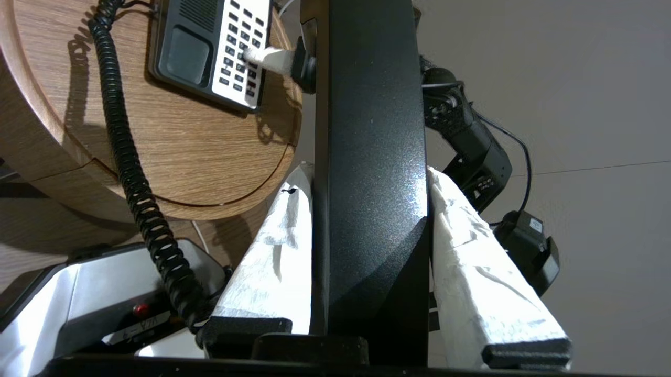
### In this image, which is closer: the phone handset at (369, 157) or the point at (172, 207)?
the phone handset at (369, 157)

### hey which is further back, the point at (648, 157) or the point at (288, 161)
the point at (648, 157)

### The point at (404, 76) or the point at (516, 82), farther from camera?
the point at (516, 82)

### Estimate depth: the point at (31, 228).
0.751 metres

### distance from camera to the point at (108, 226)?
0.882 metres

### Quick check: how far is the phone handset at (369, 157) from the point at (31, 228)?
0.952 metres

